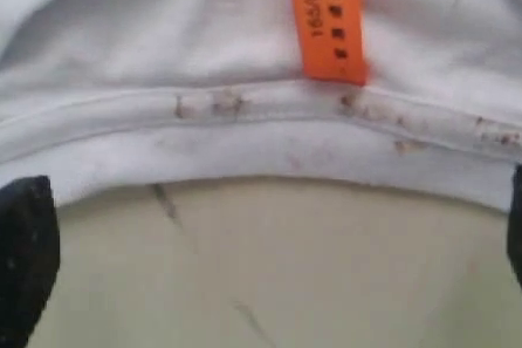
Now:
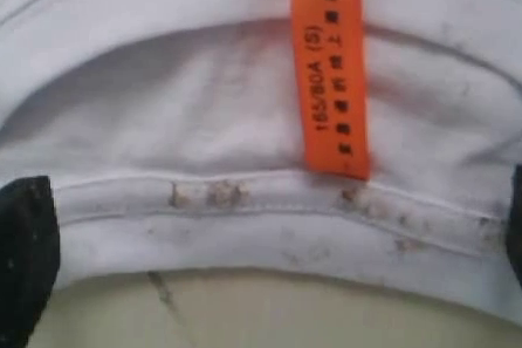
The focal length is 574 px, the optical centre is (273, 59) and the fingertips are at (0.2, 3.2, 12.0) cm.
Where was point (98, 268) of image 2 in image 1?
[109, 182]
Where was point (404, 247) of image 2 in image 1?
[403, 148]
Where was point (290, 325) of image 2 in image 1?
[295, 227]
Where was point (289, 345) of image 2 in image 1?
[294, 247]
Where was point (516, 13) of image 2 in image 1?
out of view
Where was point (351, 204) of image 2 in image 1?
[350, 108]
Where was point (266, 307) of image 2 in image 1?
[270, 213]
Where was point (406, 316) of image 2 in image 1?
[407, 213]
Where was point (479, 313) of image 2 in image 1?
[478, 205]
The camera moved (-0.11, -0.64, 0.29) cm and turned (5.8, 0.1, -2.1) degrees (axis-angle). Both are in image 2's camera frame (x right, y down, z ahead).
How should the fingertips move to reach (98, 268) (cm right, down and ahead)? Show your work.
Same point in image 1: (109, 182)
Lens distortion: small
With the camera's turn undone = (109, 182) rotated by (-5.8, -0.1, 2.1) degrees = (98, 238)
Shift in y = 238 − 268 = -30 px
Pixels from centre = 238 − 59 = 179 px
Depth = (focal length × move down − pixels from centre × move ahead) / shift = (574 × (-0.64) − 179 × 0.29) / (-30) = (-367.36 − 51.91) / (-30) = -419.27 / (-30) = 14.0 cm
Right of the camera = (x − centre x) × depth / focal length = (98 − 273) × 14.0 / 574 = -4.3 cm
Down from the camera = (y − centre y) × depth / focal length = (268 − 59) × 14.0 / 574 = 5.1 cm
Offset = (right, down, depth) − fingertips = (-4.3, 5.1, 14.0) − (0.2, 3.2, 12.0) = (-4.5, 1.9, 2.0) cm
Between the fingers? no
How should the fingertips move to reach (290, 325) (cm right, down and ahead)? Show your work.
Same point in image 1: (295, 227)
Lens distortion: small
With the camera's turn undone = (295, 227) rotated by (-5.8, -0.1, 2.1) degrees = (287, 293)
Shift in y = 293 − 325 = -32 px
Pixels from centre = 293 − 59 = 234 px
Depth = (focal length × move down − pixels from centre × move ahead) / shift = (574 × (-0.64) − 234 × 0.29) / (-32) = (-367.36 − 67.86) / (-32) = -435.22 / (-32) = 13.6 cm
Right of the camera = (x − centre x) × depth / focal length = (290 − 273) × 13.6 / 574 = 0.4 cm
Down from the camera = (y − centre y) × depth / focal length = (325 − 59) × 13.6 / 574 = 6.3 cm
Offset = (right, down, depth) − fingertips = (0.4, 6.3, 13.6) − (0.2, 3.2, 12.0) = (0.2, 3.1, 1.6) cm
Between the fingers? no
